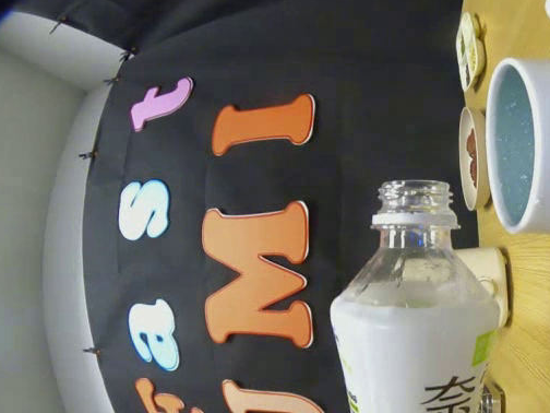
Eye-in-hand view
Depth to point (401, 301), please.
3.4 inches.

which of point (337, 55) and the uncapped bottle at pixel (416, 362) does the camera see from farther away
Point (337, 55).

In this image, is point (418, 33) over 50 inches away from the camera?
No.

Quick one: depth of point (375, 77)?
32.5 inches.

